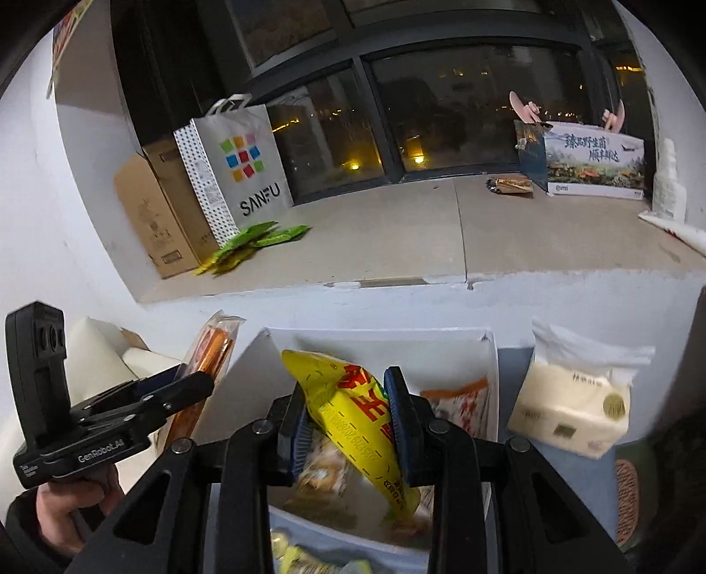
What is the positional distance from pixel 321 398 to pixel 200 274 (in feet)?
2.139

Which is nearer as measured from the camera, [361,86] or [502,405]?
[502,405]

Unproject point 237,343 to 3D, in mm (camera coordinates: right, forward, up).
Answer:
(-244, 562, -85)

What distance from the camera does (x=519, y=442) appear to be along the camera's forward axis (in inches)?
2.45

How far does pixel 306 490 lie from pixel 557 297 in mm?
358

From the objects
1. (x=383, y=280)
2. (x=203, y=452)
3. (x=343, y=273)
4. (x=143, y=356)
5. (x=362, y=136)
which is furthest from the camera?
(x=143, y=356)

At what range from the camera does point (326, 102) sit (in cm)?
66.6

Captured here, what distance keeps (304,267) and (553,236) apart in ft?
1.317

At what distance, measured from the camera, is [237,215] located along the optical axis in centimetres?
67.6

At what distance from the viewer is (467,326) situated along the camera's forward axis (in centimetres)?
33.9

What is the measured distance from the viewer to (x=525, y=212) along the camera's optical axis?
1.265 feet

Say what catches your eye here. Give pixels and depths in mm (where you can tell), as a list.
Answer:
- yellow snack bag (353, 411): 94 mm
- tissue pack (574, 398)
- cardboard box (155, 212): 586 mm
- orange pack (212, 353): 186 mm
- blue-grey table (561, 468)
- SANFU bag (238, 177): 674 mm

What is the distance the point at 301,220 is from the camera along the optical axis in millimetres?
703

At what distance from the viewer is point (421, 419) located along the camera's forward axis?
8.2 cm

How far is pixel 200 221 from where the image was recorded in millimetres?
667

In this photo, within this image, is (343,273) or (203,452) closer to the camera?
(203,452)

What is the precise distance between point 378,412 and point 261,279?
16.23 inches

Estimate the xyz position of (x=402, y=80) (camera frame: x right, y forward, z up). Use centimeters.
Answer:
(15.3, 55.9, 63.4)
